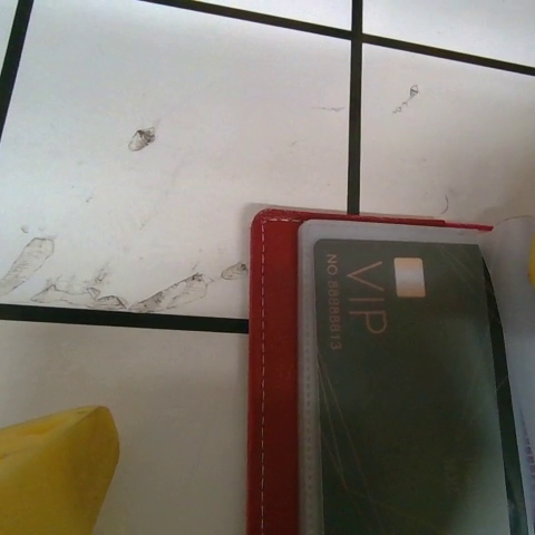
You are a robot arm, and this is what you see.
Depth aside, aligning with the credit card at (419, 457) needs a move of 22 mm to the right and 18 mm down.
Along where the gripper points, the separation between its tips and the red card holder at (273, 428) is 11 mm.
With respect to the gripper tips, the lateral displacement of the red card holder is 15 mm to the left.
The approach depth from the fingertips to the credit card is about 9 mm.
